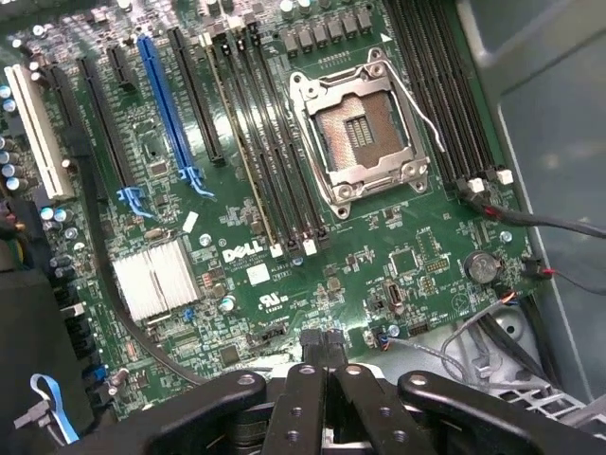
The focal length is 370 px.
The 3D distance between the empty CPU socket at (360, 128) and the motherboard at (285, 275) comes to 11 centimetres.
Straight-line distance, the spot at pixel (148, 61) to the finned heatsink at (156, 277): 14 centimetres.
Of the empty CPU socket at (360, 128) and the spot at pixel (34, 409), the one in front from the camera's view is the spot at pixel (34, 409).
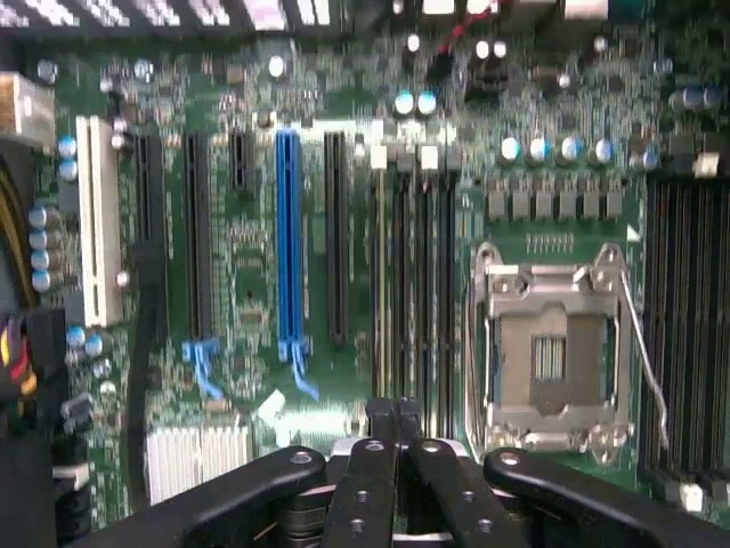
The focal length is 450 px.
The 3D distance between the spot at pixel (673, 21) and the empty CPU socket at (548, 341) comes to 15 centimetres.
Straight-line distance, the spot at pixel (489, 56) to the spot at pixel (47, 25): 18 centimetres.
